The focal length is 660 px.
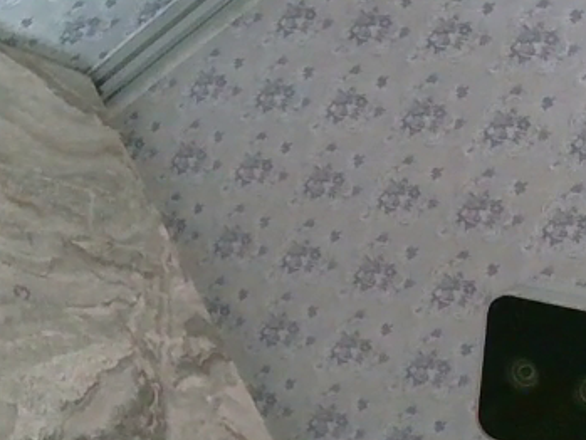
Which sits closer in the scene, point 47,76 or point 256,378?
point 47,76

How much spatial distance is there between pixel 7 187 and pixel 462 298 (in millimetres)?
434

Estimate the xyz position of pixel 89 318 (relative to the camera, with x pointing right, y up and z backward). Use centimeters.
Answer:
(-16.4, -8.1, -54.6)

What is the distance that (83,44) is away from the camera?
30.39 inches

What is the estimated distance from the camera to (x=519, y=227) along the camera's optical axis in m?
0.650

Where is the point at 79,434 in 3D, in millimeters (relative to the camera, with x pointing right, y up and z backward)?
(-150, -151, -465)

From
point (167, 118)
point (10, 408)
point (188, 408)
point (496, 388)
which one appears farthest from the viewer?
point (167, 118)

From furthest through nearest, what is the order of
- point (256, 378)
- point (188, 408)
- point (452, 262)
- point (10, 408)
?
point (256, 378)
point (452, 262)
point (188, 408)
point (10, 408)

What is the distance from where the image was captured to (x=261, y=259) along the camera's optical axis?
2.493 feet

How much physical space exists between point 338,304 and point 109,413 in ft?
0.964

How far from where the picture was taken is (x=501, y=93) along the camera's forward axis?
26.17 inches

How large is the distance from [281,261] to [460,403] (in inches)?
9.92

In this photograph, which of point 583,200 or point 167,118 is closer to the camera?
point 583,200

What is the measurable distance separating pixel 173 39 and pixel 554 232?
0.480 meters

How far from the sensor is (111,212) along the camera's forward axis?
0.661 m

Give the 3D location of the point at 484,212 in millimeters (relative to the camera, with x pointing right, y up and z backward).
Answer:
(196, 8, -664)

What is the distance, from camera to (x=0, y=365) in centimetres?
44.5

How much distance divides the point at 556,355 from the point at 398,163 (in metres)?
0.559

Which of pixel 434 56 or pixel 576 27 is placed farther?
pixel 434 56

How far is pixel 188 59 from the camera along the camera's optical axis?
0.810 m

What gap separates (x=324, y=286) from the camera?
72.8 centimetres

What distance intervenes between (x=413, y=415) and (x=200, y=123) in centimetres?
41.6

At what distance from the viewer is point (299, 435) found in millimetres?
728
